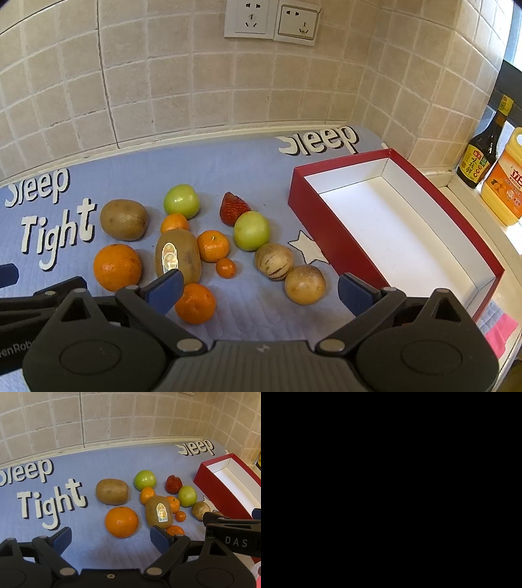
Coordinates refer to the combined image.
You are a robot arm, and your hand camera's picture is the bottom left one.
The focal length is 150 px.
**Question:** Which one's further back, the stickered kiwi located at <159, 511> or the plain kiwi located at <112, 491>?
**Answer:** The plain kiwi

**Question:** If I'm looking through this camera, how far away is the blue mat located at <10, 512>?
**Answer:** 27.7 centimeters

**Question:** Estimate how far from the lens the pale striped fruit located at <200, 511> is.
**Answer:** 27.2 centimeters

